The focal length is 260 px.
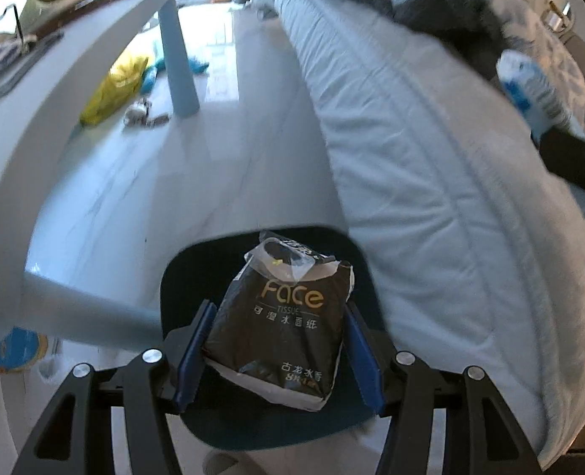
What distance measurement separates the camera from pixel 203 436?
0.183 meters

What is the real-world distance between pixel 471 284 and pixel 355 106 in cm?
27.0

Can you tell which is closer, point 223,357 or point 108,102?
point 223,357

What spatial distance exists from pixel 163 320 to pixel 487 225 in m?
0.298

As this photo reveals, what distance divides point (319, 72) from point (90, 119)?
0.778 meters

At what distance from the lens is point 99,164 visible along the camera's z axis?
58.9 centimetres

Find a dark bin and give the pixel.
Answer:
(255, 421)

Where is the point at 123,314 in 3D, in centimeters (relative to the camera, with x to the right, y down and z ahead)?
(-19.7, 9.1, 24.9)

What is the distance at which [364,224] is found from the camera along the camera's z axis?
0.321 meters

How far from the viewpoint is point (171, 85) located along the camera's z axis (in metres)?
0.598

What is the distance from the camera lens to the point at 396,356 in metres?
0.074

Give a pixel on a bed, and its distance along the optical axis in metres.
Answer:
(428, 172), 0.217 metres

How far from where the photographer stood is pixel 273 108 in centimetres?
74.1

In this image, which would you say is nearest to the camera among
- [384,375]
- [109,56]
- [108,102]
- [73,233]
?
[384,375]

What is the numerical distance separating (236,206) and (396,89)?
43.7cm

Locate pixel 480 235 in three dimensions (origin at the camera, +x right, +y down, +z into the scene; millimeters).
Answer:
(150, -2, 167)

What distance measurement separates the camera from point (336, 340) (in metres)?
0.099

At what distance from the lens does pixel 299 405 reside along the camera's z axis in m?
0.088

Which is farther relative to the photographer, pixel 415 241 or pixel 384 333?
pixel 415 241
